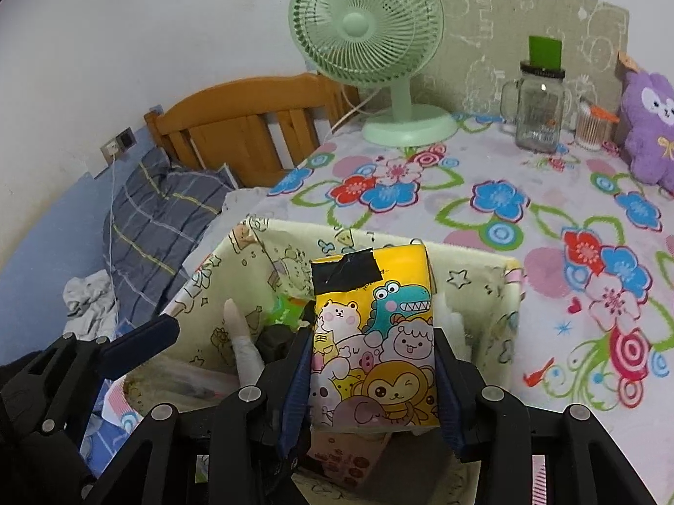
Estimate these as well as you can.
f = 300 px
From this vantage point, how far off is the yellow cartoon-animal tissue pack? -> 101 millimeters.
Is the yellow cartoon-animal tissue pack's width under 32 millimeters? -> No.
